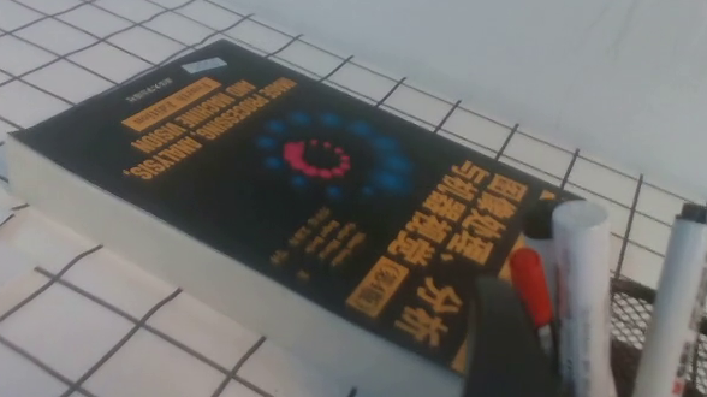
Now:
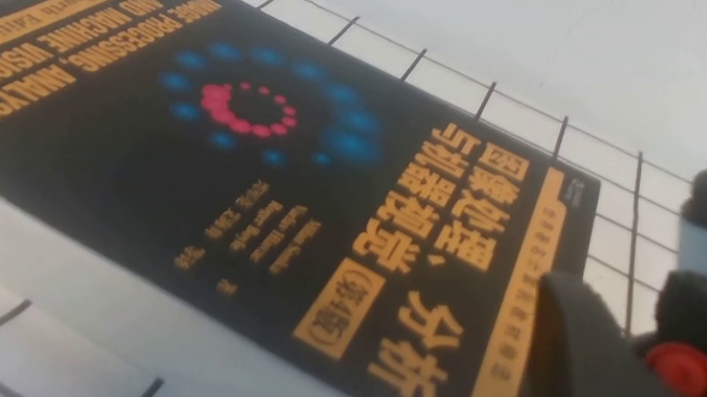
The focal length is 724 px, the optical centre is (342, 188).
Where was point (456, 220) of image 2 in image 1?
[464, 230]
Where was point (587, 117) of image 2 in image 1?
[599, 148]
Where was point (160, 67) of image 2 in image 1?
[255, 133]
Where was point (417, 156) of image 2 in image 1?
[439, 186]
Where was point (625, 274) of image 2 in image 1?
[612, 271]
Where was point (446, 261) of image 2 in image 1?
[454, 258]
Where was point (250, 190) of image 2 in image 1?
[317, 214]
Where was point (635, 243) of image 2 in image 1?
[625, 248]
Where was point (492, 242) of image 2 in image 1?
[490, 245]
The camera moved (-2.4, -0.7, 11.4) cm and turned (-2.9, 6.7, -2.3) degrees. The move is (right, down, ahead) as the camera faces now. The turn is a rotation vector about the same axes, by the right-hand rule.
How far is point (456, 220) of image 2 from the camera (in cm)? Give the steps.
Same point in image 1: (464, 230)
Lens distortion: small
Without the rotation = (464, 230) rotated by (2.9, -6.7, 2.3) degrees = (377, 196)
Shift in x = 377 - 456 = -79 px
Pixels from centre = 377 - 342 = 35 px
Depth = (focal length · move right - pixels from centre · move ahead) / shift = (724 · (-2.4) - 35 · 11.4) / (-79) = (-1737.6 - 399) / (-79) = -2136.6 / (-79) = 27.0 cm
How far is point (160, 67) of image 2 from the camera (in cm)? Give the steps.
Same point in image 1: (255, 133)
Lens distortion: small
Without the rotation = (255, 133) rotated by (2.9, -6.7, 2.3) degrees = (170, 89)
Shift in y = 89 - 67 = 22 px
Pixels from centre = 89 - 188 = -99 px
Depth = (focal length · move down - pixels from centre · move ahead) / shift = (724 · (-0.7) - (-99) · 11.4) / 22 = (-506.8 - (-1128.6)) / 22 = 621.8 / 22 = 28.3 cm
